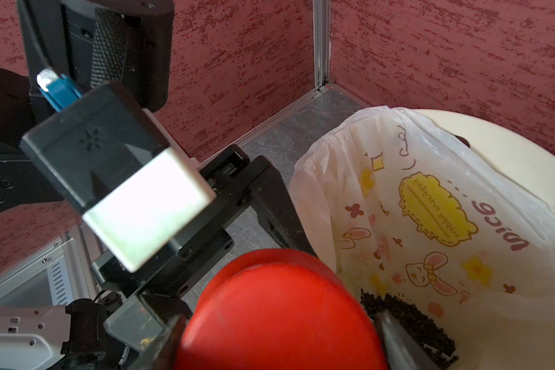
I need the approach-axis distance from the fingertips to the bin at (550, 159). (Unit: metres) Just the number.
0.177
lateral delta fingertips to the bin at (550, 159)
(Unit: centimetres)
right 25.6
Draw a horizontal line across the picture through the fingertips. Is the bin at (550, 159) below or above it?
above
